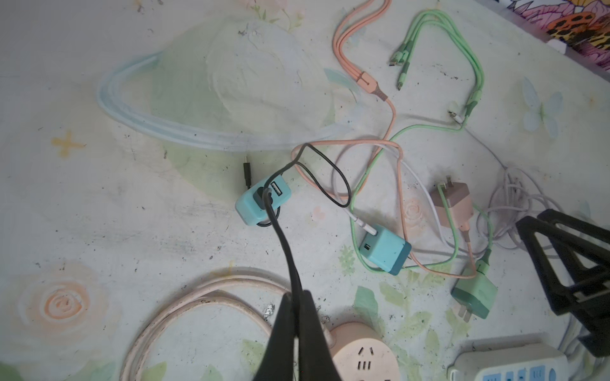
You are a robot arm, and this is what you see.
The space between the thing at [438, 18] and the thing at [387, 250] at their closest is 175 mm.
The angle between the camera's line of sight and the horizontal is 73°.
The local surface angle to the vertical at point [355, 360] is 88°.
